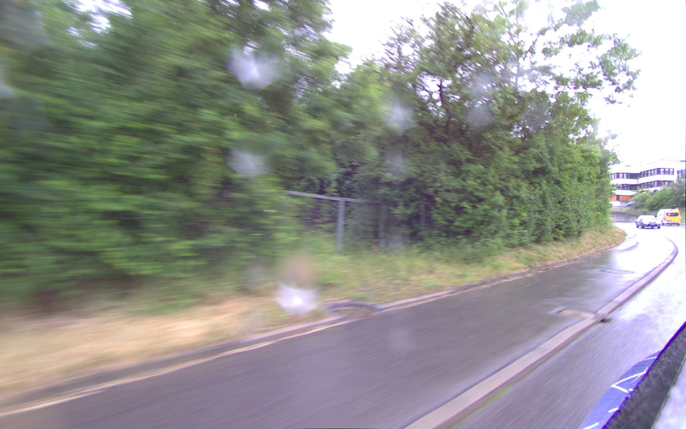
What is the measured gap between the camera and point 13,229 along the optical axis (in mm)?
3779

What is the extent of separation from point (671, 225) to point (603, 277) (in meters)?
59.6

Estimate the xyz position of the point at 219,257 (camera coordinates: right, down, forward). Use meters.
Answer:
(-1.83, 0.69, 5.44)

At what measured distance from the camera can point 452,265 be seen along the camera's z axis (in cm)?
951

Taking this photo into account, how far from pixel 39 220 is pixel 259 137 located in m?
2.79

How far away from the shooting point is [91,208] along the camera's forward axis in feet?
12.5

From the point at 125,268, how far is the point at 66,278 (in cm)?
56

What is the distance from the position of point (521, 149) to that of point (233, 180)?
1112 centimetres

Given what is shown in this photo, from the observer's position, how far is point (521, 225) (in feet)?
36.0

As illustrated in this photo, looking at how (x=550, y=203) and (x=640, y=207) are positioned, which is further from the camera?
(x=640, y=207)

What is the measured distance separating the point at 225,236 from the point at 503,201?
326 inches

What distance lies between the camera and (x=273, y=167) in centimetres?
579

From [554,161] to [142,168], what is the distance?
12.7 metres

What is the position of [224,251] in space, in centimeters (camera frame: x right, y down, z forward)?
(-183, 63, 573)

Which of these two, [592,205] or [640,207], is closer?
[592,205]

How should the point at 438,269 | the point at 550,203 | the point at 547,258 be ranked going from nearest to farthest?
the point at 438,269 < the point at 547,258 < the point at 550,203

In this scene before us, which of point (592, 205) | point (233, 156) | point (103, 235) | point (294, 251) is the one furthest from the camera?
point (592, 205)

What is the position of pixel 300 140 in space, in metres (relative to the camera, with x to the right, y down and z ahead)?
(-0.84, -1.48, 7.79)

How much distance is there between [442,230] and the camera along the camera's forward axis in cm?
1129

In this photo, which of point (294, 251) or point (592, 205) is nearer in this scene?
point (294, 251)

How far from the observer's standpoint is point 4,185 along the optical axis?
356 centimetres

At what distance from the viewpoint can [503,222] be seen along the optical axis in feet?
33.5

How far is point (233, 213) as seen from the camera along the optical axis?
5703 mm
